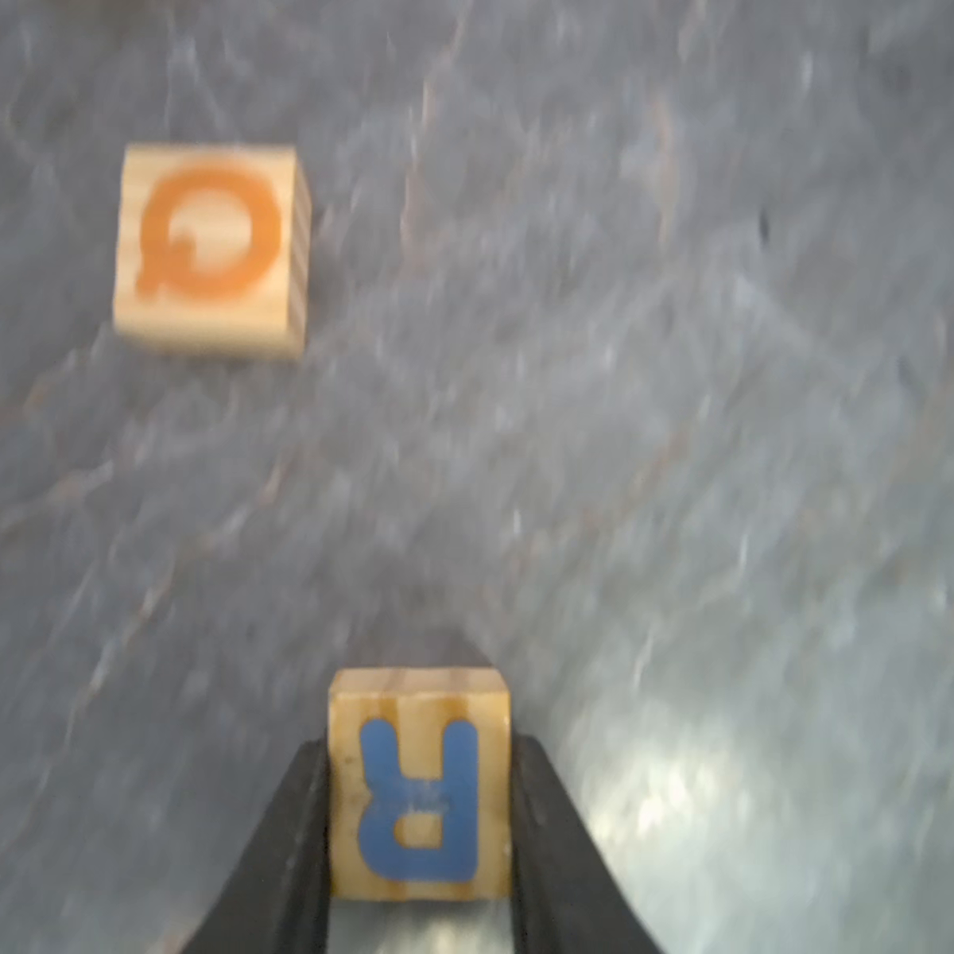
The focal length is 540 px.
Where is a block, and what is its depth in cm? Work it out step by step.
Location: (417, 737)
Opposite edges: (332, 785), (508, 785)
Size in pixels = 508 − 332 = 176 px
Actual size ≈ 2.8 cm
Depth = focal length × actual size ÷ size in pixels = 540 × 2.8 ÷ 176 = 8.6 cm
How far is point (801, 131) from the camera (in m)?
0.104
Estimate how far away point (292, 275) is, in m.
0.094
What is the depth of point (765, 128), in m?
0.104
